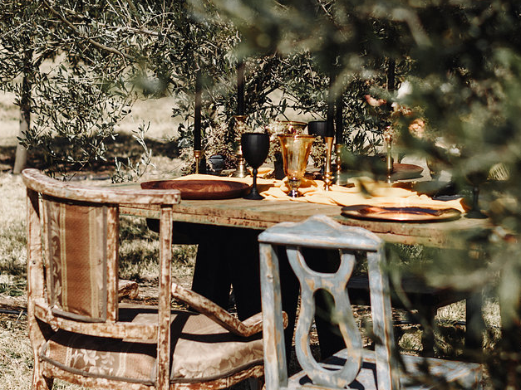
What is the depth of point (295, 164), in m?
5.22
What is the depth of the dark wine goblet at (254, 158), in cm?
510.5
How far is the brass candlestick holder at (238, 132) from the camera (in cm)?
565.0
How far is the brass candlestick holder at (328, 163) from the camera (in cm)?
553.1
